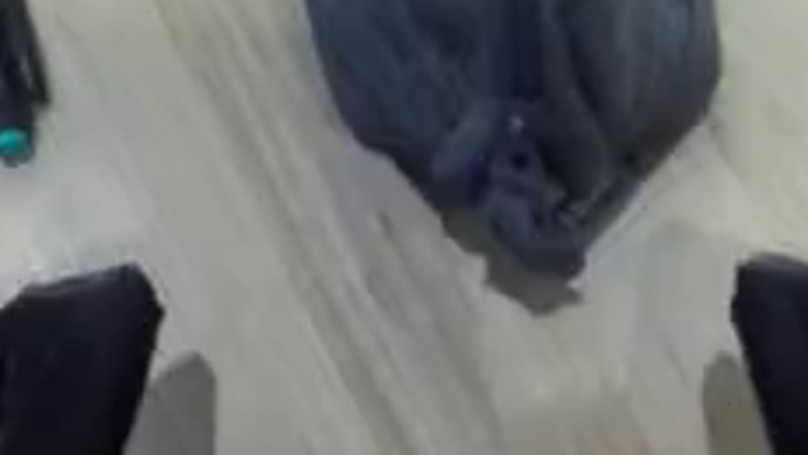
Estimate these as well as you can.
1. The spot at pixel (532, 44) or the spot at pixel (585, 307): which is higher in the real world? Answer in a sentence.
The spot at pixel (532, 44) is higher.
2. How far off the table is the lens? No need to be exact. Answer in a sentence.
The camera is at 0.25 m.
